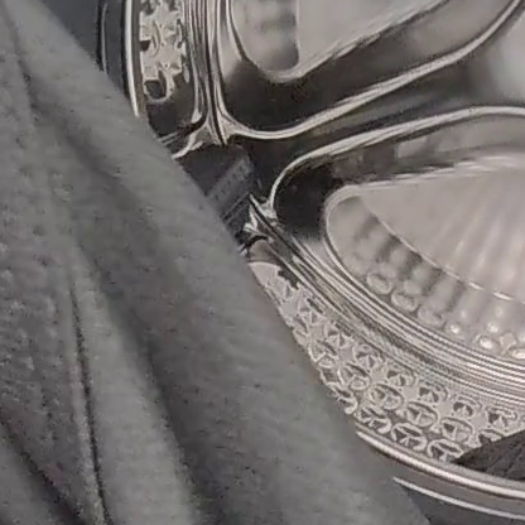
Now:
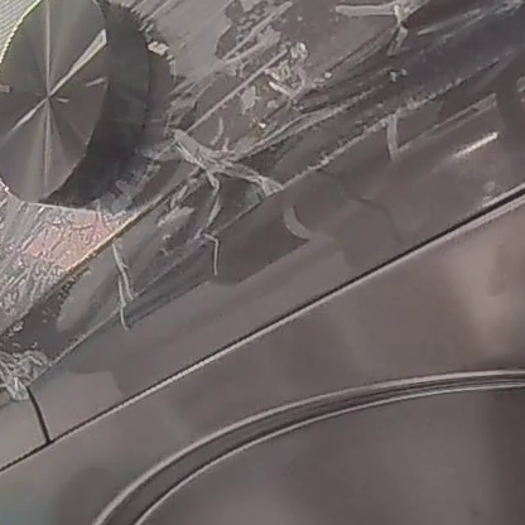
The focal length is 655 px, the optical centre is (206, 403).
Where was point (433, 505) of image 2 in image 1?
out of view
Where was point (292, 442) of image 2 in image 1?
out of view
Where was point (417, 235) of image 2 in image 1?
out of view
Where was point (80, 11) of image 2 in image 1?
out of view
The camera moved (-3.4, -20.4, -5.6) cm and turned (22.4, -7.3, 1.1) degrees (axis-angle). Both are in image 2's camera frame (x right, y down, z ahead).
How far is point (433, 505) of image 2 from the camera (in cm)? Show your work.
Match in image 1: out of view, so can't triangulate
Depth by eye ~ 15.7 cm
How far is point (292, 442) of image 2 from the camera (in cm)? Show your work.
Match in image 1: out of view, so can't triangulate
Depth by eye ~ 17.3 cm
